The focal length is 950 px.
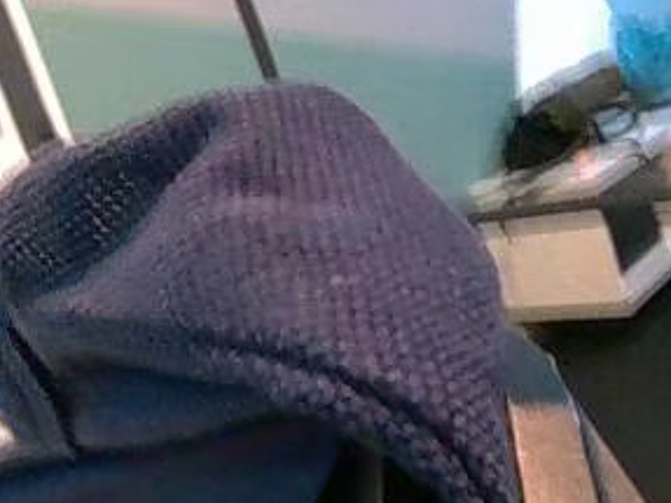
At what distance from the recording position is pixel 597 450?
77 millimetres

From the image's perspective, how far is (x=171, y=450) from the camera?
0.368ft

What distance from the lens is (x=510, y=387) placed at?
7.9 cm

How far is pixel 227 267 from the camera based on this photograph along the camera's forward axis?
0.085 meters

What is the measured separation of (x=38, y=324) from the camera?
0.385ft

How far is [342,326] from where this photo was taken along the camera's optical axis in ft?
0.252

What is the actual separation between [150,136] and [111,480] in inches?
1.83

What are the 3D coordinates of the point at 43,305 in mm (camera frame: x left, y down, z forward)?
(36, 6, 117)

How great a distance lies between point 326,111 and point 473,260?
0.027 meters

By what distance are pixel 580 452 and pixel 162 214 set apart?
5.2 cm

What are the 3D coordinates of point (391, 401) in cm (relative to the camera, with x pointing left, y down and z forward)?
(-0.4, 1.2, 7.4)

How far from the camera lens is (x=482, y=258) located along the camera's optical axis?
0.097m

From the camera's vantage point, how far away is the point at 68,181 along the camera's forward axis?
4.55 inches

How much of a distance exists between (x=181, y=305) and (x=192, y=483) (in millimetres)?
34

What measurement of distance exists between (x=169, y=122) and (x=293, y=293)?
0.040 meters

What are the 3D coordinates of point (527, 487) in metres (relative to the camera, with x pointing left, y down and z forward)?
(-0.015, 0.018, 0.073)

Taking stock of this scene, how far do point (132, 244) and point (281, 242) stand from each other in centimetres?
3.0

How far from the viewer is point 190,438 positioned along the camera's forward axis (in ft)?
0.350
